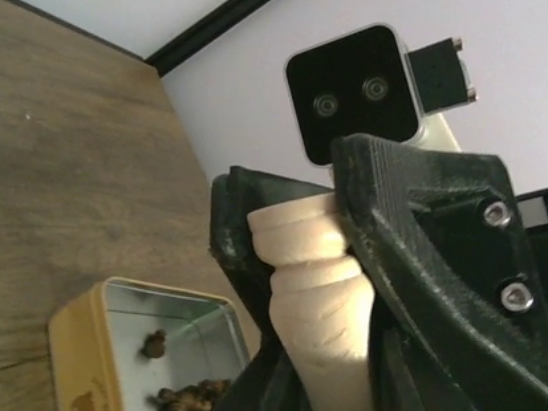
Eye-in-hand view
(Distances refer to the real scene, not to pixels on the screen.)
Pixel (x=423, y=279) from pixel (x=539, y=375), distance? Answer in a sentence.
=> Taking depth into account, pixel (x=423, y=279) and pixel (x=539, y=375) are 4.2 cm apart.
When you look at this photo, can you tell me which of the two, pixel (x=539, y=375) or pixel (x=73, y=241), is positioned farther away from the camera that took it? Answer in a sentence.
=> Of the pair pixel (x=539, y=375) and pixel (x=73, y=241), the one farther out is pixel (x=73, y=241).
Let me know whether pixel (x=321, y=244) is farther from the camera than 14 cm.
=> no
